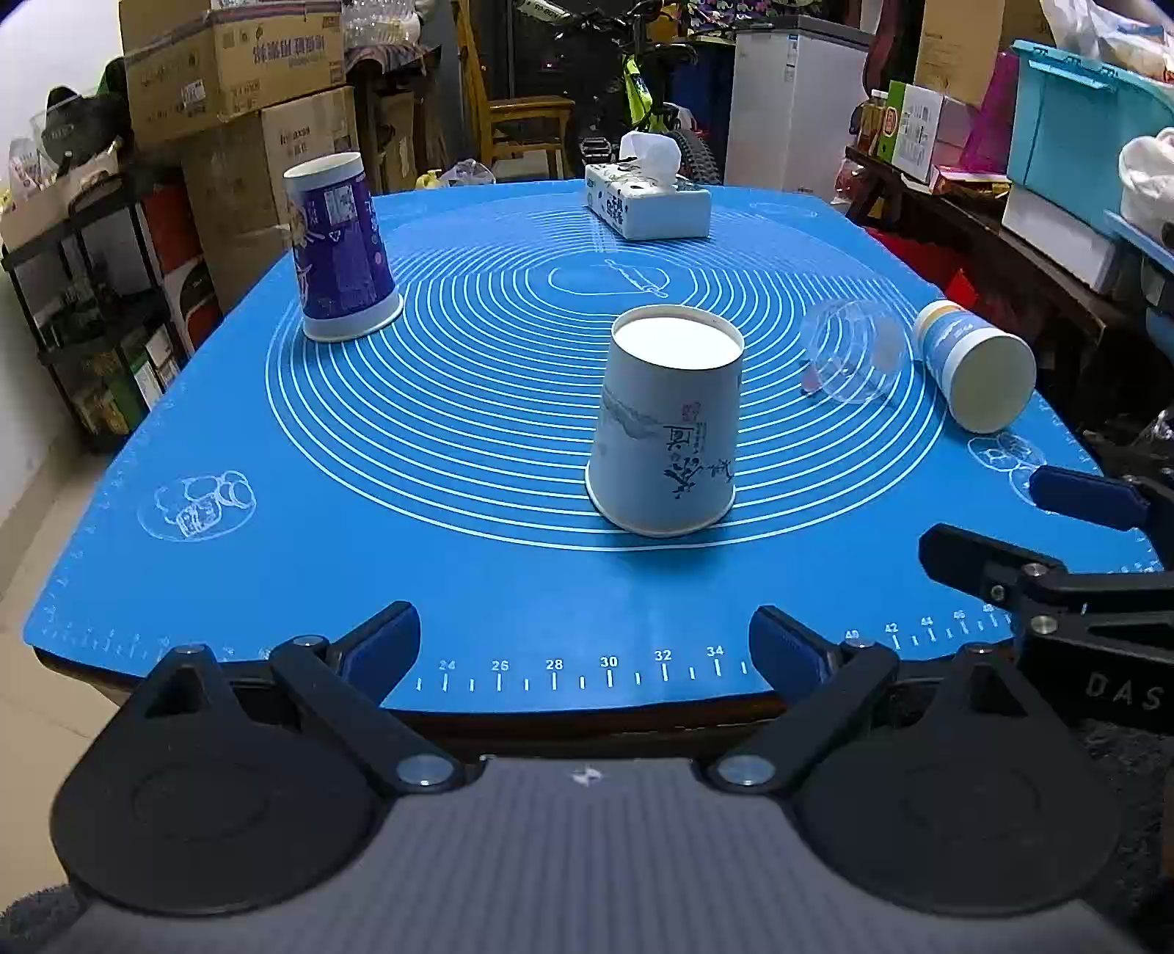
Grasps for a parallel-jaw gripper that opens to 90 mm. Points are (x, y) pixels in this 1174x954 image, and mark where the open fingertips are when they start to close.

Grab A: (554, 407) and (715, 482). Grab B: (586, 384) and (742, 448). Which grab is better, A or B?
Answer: B

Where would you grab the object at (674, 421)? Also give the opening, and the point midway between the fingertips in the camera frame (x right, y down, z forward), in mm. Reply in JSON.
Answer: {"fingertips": [[578, 394], [762, 418]], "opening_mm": 74, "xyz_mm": [32, -30, 215]}

